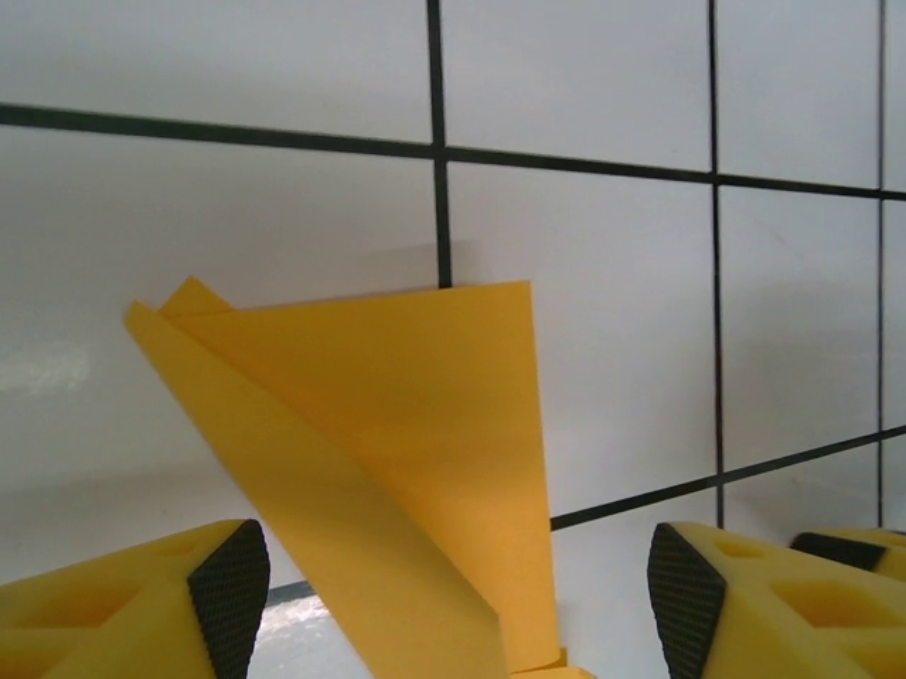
The distance from the camera to the thin orange-yellow paper near (x=416, y=382) is 13.4 cm.
The end effector points straight at the thin orange-yellow paper near (x=416, y=382) after shifting 1.0 cm left and 0.4 cm up.
